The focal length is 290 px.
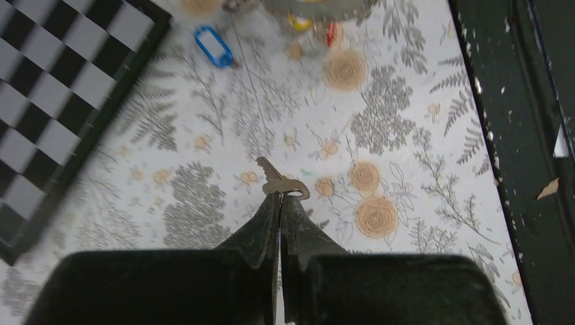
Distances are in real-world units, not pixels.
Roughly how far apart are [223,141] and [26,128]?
21.3 cm

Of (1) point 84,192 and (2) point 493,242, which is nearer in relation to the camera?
(2) point 493,242

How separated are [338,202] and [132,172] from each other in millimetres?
222

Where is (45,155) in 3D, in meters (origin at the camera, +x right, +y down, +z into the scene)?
(-0.257, -0.011, 0.304)

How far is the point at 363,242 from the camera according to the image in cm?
28.3

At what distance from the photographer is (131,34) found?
29.2cm

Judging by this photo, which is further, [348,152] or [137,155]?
[137,155]

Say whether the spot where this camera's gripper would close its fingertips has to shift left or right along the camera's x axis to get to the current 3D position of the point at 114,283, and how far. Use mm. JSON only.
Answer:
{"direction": "left", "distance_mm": 16}

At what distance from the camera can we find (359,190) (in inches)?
11.17

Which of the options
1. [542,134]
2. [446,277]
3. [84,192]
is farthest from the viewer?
[84,192]

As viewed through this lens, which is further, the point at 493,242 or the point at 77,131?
the point at 77,131

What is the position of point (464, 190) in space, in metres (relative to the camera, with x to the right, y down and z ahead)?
(0.165, 0.024, 0.271)

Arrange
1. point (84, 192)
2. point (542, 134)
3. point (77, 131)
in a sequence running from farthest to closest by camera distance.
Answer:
point (84, 192)
point (77, 131)
point (542, 134)

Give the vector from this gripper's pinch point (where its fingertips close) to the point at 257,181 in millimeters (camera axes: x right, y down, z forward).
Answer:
(-30, -2, 148)

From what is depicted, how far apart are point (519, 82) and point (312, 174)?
0.679ft

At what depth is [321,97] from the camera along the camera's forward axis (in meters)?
0.289

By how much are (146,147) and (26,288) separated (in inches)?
8.58

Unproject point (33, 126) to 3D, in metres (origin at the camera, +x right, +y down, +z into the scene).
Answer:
(-0.271, -0.041, 0.306)

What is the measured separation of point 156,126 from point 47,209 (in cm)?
14.5

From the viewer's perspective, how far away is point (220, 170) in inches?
11.88

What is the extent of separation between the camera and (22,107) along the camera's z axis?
1.008ft

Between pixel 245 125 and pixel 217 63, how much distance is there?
0.223 feet

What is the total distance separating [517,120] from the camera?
265 mm

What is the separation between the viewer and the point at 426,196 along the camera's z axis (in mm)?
276

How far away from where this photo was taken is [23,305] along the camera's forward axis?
0.332m

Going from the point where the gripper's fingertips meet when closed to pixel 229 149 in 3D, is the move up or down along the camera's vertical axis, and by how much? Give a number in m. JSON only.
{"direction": "up", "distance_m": 0.035}

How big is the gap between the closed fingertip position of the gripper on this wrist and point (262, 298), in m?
0.098
